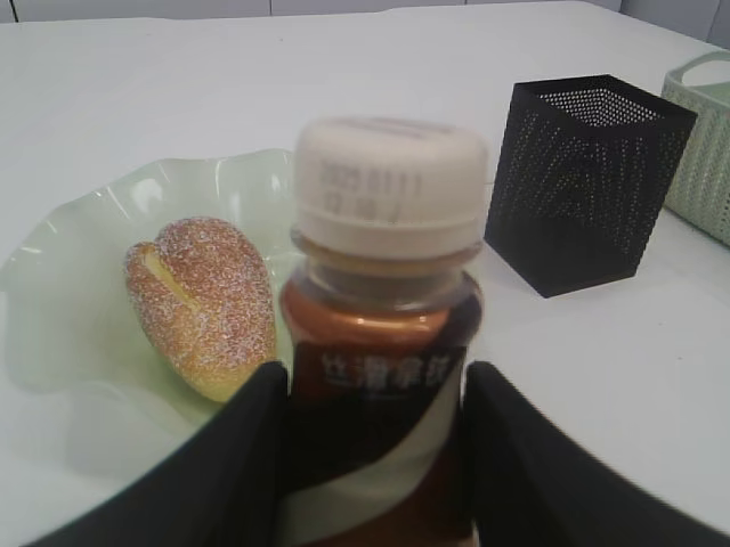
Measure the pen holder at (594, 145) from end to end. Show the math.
Real span ≈ 13.8 cm
Edges: (533, 286), (614, 78)
Apparent span = √((614 − 533)² + (286 − 78)²) = 223 px
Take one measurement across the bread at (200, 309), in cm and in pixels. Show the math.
Real span ≈ 5.7 cm
Edges: (151, 340), (266, 270)
Apparent span = √((266 − 151)² + (340 − 270)²) = 135 px
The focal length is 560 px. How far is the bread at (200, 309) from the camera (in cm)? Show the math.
Distance = focal length × real span ÷ apparent span = 560 × 5.7 ÷ 135 = 23.6 cm
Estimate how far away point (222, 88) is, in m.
0.613
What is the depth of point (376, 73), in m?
0.678
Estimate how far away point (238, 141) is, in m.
0.502
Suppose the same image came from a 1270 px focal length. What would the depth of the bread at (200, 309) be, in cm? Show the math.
Distance = focal length × real span ÷ apparent span = 1270 × 5.7 ÷ 135 = 53.6 cm
